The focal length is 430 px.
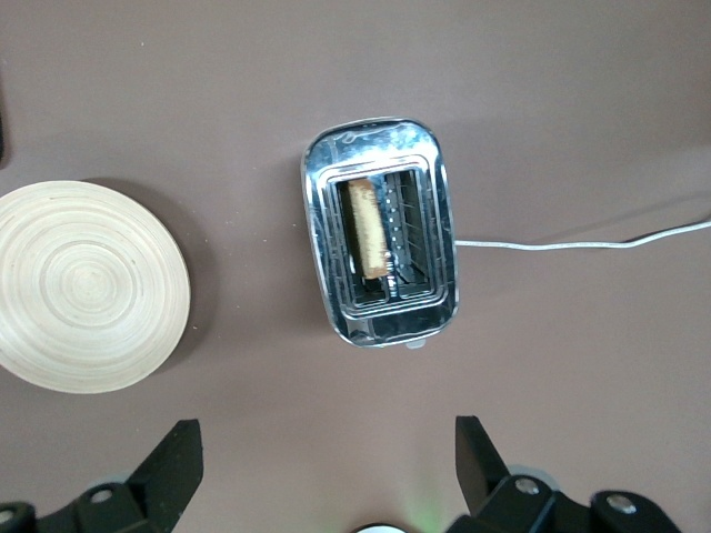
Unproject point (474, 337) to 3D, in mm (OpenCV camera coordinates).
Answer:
(188, 111, 694)

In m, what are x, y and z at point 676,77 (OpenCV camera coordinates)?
(0.475, -0.286, 0.637)

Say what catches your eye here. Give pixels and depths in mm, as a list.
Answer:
- toaster (380, 247): 469 mm
- bread (368, 229): 465 mm
- plate (83, 287): 604 mm

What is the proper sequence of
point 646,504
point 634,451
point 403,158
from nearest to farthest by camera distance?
point 646,504
point 403,158
point 634,451

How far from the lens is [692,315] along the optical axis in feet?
2.364

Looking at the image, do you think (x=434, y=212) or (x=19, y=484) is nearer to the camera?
(x=434, y=212)

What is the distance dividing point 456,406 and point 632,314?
33.2cm

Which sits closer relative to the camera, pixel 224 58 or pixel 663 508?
pixel 224 58

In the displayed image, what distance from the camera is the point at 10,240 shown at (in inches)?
22.63

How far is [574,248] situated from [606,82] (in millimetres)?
248

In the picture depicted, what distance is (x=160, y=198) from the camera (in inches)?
24.12

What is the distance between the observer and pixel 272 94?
59.3 cm

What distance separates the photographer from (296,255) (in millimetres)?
644

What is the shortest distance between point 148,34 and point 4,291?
40.3 cm

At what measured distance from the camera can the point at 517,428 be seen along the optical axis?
0.736 m

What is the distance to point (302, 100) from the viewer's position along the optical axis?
598 mm

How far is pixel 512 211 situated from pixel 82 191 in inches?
23.94

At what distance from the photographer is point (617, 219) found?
26.52 inches
